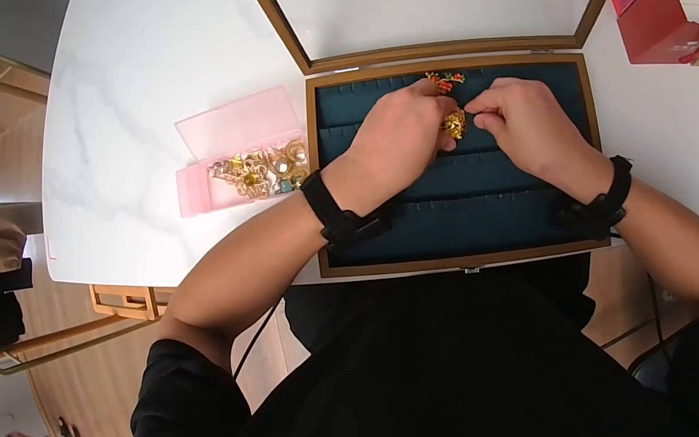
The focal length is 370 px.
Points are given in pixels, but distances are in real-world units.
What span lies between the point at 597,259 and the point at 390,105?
3.394ft

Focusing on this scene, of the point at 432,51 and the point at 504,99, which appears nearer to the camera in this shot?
the point at 504,99

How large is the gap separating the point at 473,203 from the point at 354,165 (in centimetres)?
15.4

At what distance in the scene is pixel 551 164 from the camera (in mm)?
298

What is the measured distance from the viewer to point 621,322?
91.5 cm

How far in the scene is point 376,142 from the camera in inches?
13.06

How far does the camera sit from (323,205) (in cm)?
33.0

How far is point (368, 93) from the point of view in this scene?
42.9 cm

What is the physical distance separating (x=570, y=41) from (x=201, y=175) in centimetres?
52.7

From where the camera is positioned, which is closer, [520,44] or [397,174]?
[397,174]

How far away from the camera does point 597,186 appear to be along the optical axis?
27.6 centimetres

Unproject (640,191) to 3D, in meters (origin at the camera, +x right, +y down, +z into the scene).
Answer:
(0.269, -0.021, 0.263)

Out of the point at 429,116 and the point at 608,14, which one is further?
the point at 608,14

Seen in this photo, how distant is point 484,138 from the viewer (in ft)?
1.298

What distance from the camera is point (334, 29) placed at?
1.516ft

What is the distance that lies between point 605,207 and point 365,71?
12.23 inches

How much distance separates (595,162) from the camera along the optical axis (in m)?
0.278

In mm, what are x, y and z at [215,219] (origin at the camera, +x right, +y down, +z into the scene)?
(-192, 3, 502)

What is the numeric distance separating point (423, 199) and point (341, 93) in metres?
0.164

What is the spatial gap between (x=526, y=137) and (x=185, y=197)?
17.84 inches

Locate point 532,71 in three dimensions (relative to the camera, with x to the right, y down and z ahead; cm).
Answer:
(22.0, -18.1, 38.4)
